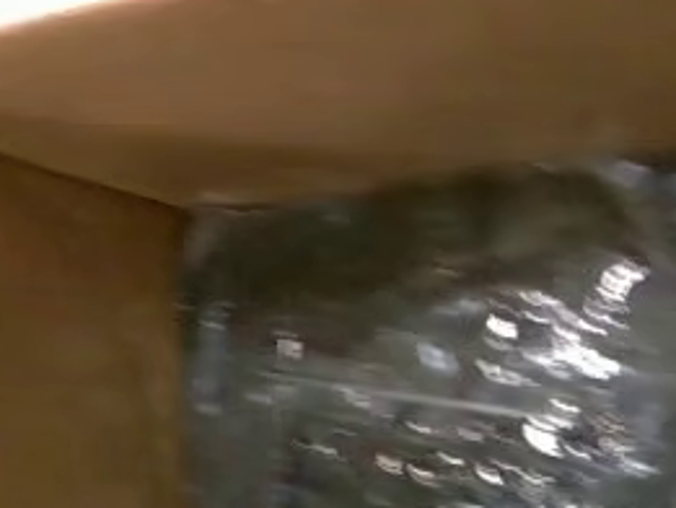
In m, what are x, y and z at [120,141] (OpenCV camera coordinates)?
(-0.056, -0.029, 0.257)

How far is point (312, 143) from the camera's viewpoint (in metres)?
0.264

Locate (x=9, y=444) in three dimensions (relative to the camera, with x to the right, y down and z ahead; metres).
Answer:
(-0.085, 0.049, 0.260)

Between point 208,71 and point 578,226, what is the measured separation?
12.3 cm

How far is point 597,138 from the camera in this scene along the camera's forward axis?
265 mm

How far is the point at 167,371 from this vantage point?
325mm

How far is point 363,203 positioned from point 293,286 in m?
0.034

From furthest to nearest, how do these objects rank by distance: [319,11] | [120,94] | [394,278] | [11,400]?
[394,278] → [11,400] → [120,94] → [319,11]

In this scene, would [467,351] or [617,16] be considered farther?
[467,351]

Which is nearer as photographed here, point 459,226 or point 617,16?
point 617,16

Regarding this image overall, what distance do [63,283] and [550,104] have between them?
140 millimetres

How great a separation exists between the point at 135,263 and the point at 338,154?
0.081 m

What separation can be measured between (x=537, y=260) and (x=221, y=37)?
0.130 meters

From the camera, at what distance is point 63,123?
240 mm

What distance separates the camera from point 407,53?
0.667 ft

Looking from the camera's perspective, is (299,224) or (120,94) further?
(299,224)

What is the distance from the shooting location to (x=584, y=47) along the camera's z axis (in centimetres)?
20.3

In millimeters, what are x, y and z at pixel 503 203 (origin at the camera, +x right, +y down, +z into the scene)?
(46, -15, 295)

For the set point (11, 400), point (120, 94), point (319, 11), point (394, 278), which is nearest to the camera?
point (319, 11)

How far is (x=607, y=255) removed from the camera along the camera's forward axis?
0.927ft

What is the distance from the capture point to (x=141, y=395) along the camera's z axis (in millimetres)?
312

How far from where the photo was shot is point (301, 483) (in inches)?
12.16

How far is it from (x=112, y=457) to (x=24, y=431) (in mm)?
38
